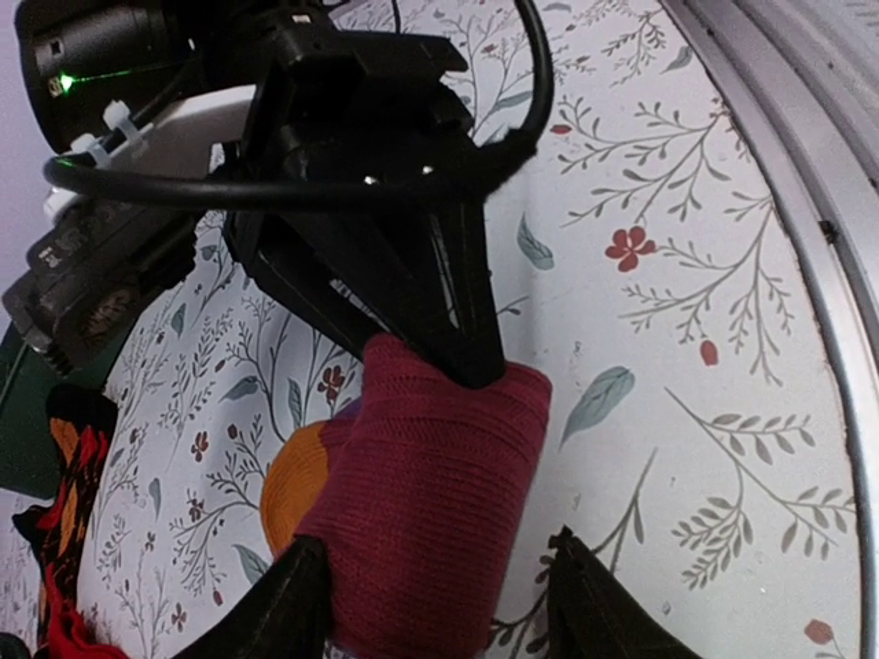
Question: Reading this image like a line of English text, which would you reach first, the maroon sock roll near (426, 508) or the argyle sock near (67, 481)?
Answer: The argyle sock.

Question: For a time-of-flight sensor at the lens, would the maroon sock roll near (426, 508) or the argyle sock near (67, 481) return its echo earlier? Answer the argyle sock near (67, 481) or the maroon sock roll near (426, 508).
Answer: The maroon sock roll.

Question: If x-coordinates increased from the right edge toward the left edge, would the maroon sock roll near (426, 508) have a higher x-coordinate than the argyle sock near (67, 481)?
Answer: No.

